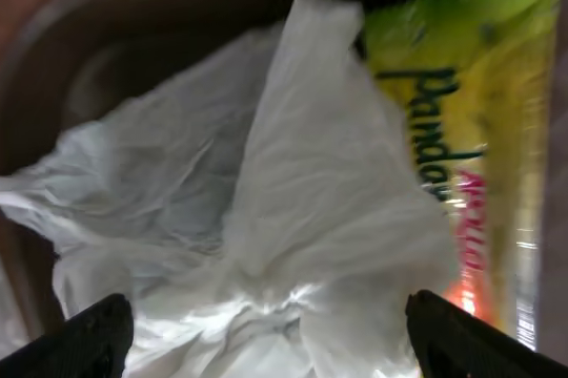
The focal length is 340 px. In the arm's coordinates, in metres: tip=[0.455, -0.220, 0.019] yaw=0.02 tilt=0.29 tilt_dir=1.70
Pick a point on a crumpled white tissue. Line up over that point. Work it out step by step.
Crumpled white tissue: pixel (244, 231)
Where the gripper would land: (263, 309)
Error right in the image: about -0.006 m
Error up in the image: about 0.022 m
Image right, in the arm's axes = (cos(yaw), sin(yaw)) = (cos(0.02), sin(0.02)) = (1.000, 0.020)
Image up, in the arm's axes = (-sin(yaw), cos(yaw)) = (-0.020, 1.000)
Move = error right * image right + error up * image up = -0.006 * (1.000, 0.020) + 0.022 * (-0.020, 1.000) = (-0.006, 0.022) m
Goal = tip + move = (0.455, -0.220) + (-0.006, 0.022) = (0.449, -0.198) m
Distance to move = sqrt((-0.006)^2 + 0.022^2) = 0.023 m
Lined up already (within 0.02 m)? 0.023 >= 0.02, so no
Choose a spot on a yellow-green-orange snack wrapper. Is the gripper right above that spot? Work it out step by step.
Yellow-green-orange snack wrapper: pixel (464, 138)
Where the gripper would land: (263, 309)
Error right in the image: about 0.057 m
Error up in the image: about 0.048 m
Image right, in the arm's axes = (cos(yaw), sin(yaw)) = (cos(0.02), sin(0.02)) = (1.000, 0.020)
Image up, in the arm's axes = (-sin(yaw), cos(yaw)) = (-0.020, 1.000)
Move = error right * image right + error up * image up = 0.057 * (1.000, 0.020) + 0.048 * (-0.020, 1.000) = (0.056, 0.049) m
Goal = tip + move = (0.455, -0.220) + (0.056, 0.049) = (0.511, -0.171) m
Distance to move = sqrt(0.056^2 + 0.049^2) = 0.074 m
Lined up (within 0.02 m)? 0.074 >= 0.02, so no
